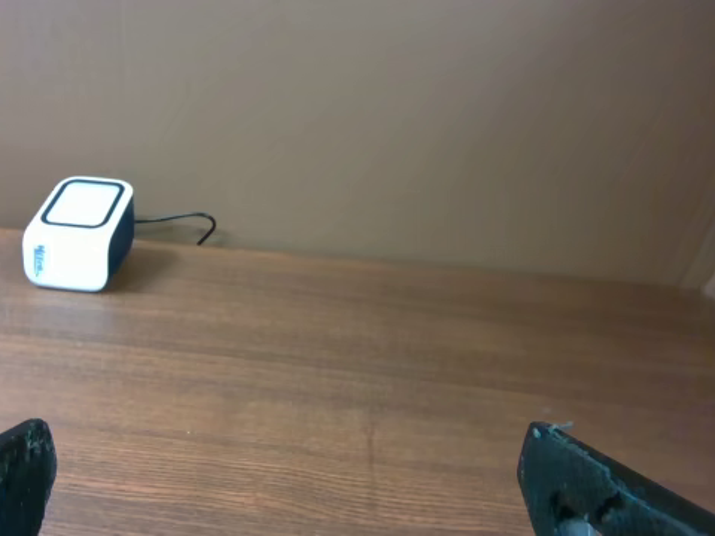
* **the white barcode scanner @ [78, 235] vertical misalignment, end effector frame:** 0.103 metres down
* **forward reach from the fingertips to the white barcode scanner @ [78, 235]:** 0.382 metres
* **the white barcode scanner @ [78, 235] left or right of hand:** left
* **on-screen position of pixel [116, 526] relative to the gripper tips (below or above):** below
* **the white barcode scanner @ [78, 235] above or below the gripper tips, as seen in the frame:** above
